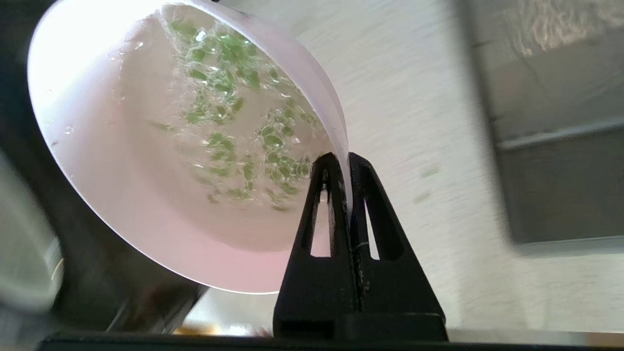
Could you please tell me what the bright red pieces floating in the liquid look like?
The floating pieces are green, not red.
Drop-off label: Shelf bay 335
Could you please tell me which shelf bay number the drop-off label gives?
The label gives shelf bay 335.
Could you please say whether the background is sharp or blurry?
The background is blurry.
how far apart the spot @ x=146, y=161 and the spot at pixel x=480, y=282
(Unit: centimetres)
32.2 centimeters
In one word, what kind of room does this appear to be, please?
Kitchen
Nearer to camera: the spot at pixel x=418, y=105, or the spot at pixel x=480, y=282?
the spot at pixel x=418, y=105
